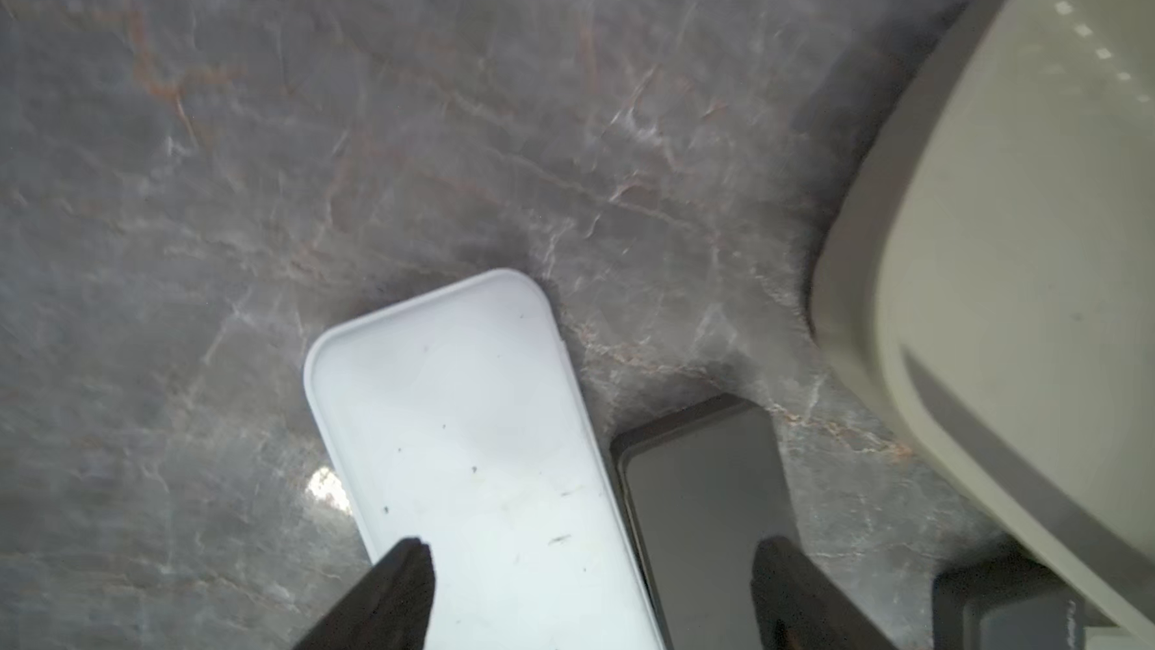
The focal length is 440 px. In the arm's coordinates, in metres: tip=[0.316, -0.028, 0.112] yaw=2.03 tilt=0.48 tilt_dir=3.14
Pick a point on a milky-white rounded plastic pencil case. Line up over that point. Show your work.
Milky-white rounded plastic pencil case: pixel (483, 455)
Going straight down, the gripper lands at: (541, 445)
Offset right in the picture ≈ -0.021 m
Offset up in the picture ≈ -0.002 m
Picture right, in the arm's axes = (cos(yaw), sin(yaw)) = (cos(2.03), sin(2.03)) = (-0.443, 0.896)
Picture up, in the arm's axes = (-sin(yaw), cos(yaw)) = (-0.896, -0.443)
Move = offset right * picture right + offset up * picture up = -0.021 * (-0.443, 0.896) + (-0.002) * (-0.896, -0.443) = (0.011, -0.018) m
Target = tip + move = (0.316, -0.028) + (0.011, -0.018) = (0.327, -0.046) m
Length of the move = sqrt(0.011^2 + (-0.018)^2) = 0.021 m
Lined up before moving (within 0.02 m)? 0.021 >= 0.02, so no
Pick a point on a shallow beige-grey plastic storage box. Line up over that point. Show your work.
Shallow beige-grey plastic storage box: pixel (1037, 266)
Going straight down, the gripper lands at: (541, 445)
Offset right in the picture ≈ 0.280 m
Offset up in the picture ≈ 0.067 m
Picture right, in the arm's axes = (cos(yaw), sin(yaw)) = (cos(2.03), sin(2.03)) = (-0.443, 0.896)
Picture up, in the arm's axes = (-sin(yaw), cos(yaw)) = (-0.896, -0.443)
Move = offset right * picture right + offset up * picture up = 0.280 * (-0.443, 0.896) + 0.067 * (-0.896, -0.443) = (-0.184, 0.221) m
Target = tip + move = (0.316, -0.028) + (-0.184, 0.221) = (0.132, 0.193) m
Length of the move = sqrt((-0.184)^2 + 0.221^2) = 0.288 m
Lined up before moving (within 0.02 m)? 0.288 >= 0.02, so no
